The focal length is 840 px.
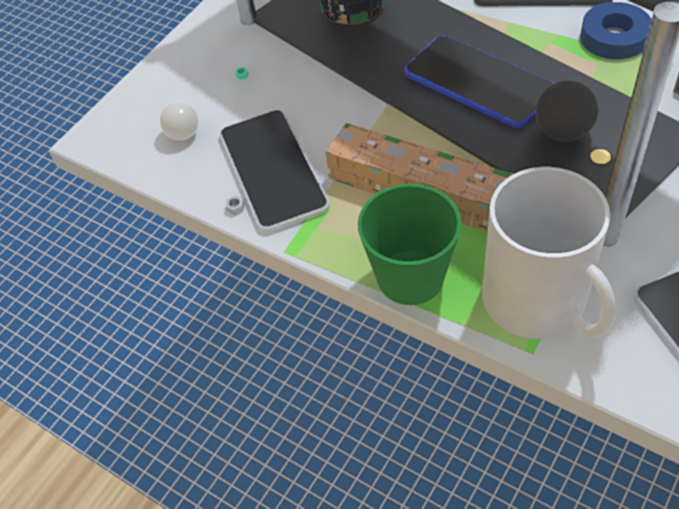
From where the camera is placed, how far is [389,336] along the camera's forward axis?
1.72 metres

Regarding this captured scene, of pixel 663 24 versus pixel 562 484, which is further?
pixel 562 484

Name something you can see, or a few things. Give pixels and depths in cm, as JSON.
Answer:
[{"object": "ball", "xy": [567, 110], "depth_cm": 77.3}, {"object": "coin", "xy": [600, 157], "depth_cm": 79.8}, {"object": "cup", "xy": [409, 237], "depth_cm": 74.4}]

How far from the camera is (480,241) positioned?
2.494 ft

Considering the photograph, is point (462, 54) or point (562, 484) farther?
point (562, 484)

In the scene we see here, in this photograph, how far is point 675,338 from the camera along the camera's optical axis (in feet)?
2.23

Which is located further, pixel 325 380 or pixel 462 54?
pixel 325 380

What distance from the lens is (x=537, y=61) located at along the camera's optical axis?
2.903 ft

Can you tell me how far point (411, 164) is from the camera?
76.9 centimetres

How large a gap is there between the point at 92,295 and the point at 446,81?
120.2 centimetres

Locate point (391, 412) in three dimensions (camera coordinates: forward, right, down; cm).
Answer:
(161.7, 9.9, 30.3)

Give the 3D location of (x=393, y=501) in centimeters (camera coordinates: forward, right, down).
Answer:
(151.5, 9.7, 44.3)

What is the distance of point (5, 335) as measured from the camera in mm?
1795

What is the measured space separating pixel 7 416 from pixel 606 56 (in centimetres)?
80.5

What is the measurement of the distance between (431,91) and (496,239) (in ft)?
0.94

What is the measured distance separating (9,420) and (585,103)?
0.67 metres

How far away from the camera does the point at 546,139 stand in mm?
819

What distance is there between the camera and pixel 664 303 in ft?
2.29
